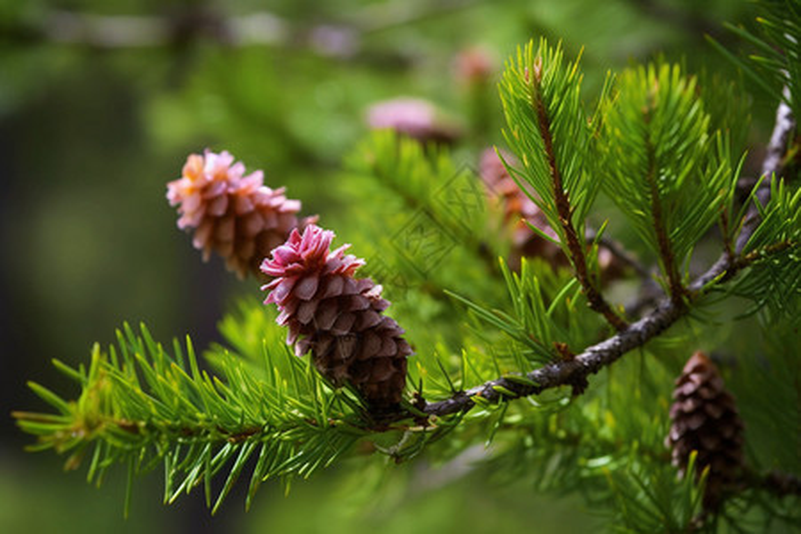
Question: How long does the conifer sprig seen at 556,152 measure from end to end? Roughly is fine.
Answer: approximately 0.08 m

Question: the immature pink cone seen at 337,315 how wide
Roughly is fine.
Answer: approximately 0.03 m

Question: What's the end-to-end length of the immature pink cone seen at 337,315? Roughly is fine.
Answer: approximately 0.05 m

